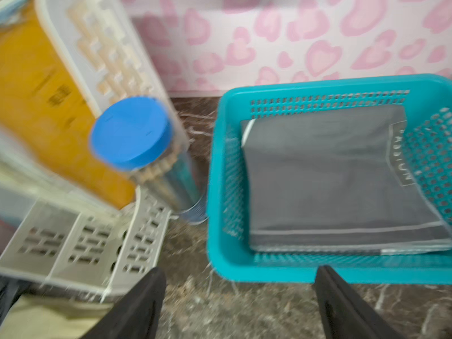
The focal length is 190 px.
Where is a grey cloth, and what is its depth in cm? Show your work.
Position in the image: (336, 198)
Endpoints: (249, 190), (412, 178)
Apparent size = sqrt((412 - 249)**2 + (190 - 178)**2) = 163 px
Physical size ~ 24.3 cm
Distance from the camera = focal length * physical size / apparent size = 190 * 24.3 / 163 = 28.3 cm
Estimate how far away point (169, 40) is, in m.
0.405
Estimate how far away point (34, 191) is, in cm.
18.3
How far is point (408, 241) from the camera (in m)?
0.252
